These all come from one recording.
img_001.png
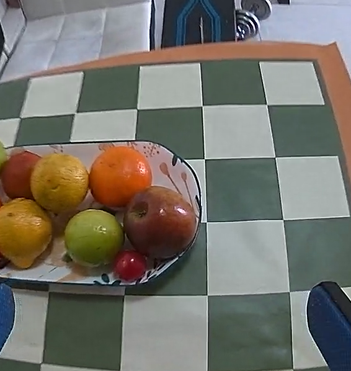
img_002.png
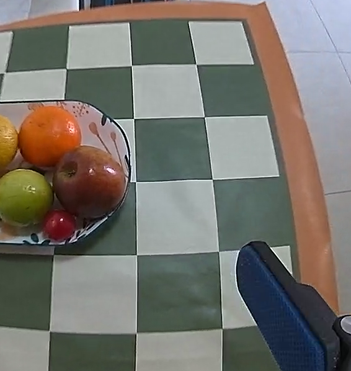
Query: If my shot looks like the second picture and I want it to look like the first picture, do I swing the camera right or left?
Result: left
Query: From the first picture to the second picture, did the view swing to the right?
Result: yes
